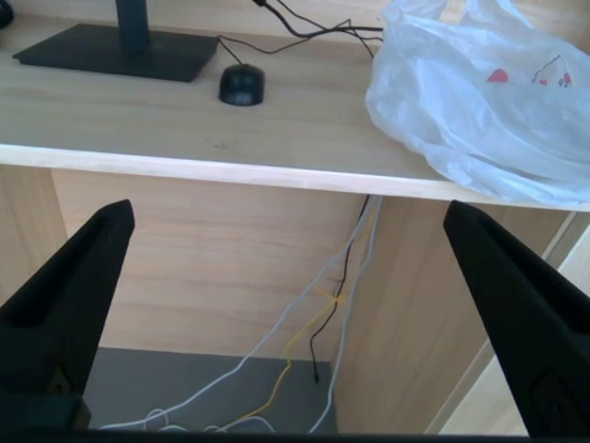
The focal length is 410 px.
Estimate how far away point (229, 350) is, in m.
1.190
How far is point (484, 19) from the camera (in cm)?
47.2
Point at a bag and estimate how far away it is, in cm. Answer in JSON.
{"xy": [529, 124], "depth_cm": 27.5}
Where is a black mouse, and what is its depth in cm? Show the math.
Position in the image: (242, 84)
Edges: (220, 84), (263, 84)
Size in the image = 263 - 220 = 43 px
Physical size ≈ 4.8 cm
Distance = focal length × physical size / size in the image = 410 × 4.8 / 43 = 45.8 cm
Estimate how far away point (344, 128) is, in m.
0.421
